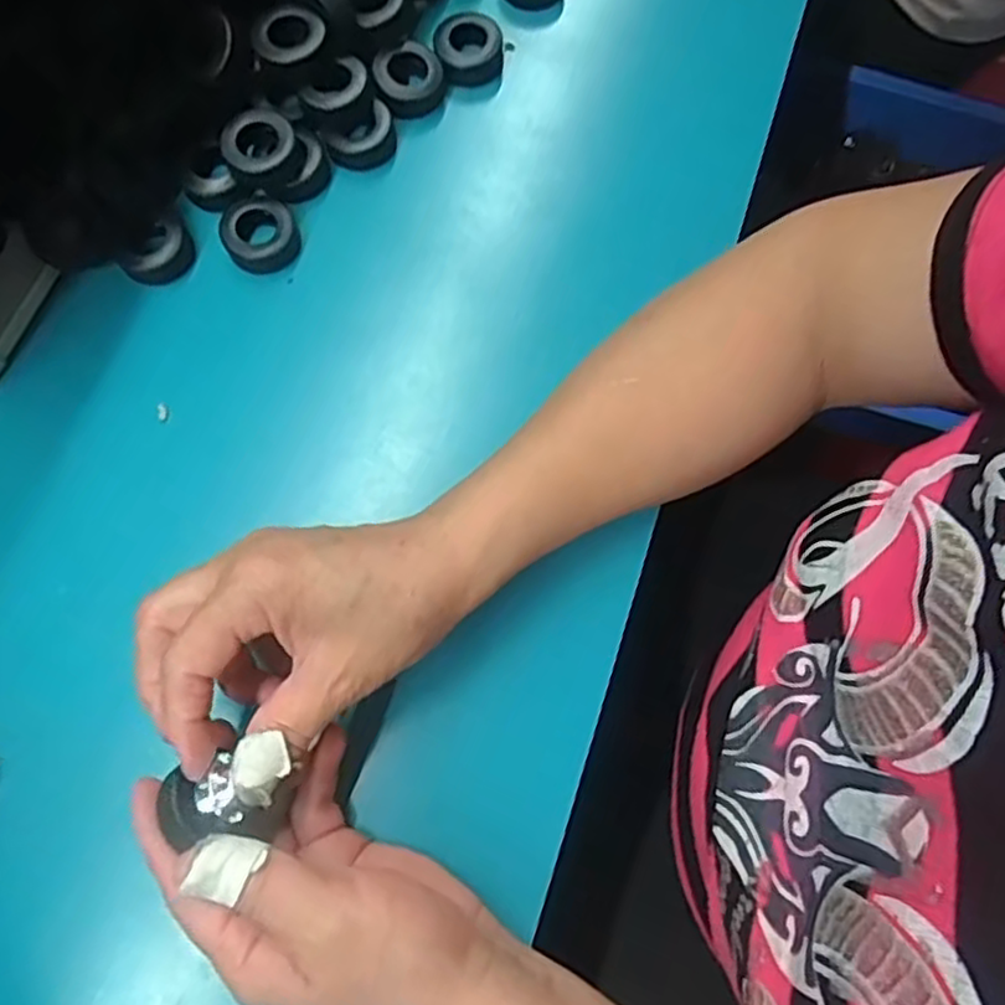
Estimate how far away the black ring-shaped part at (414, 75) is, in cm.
43.4
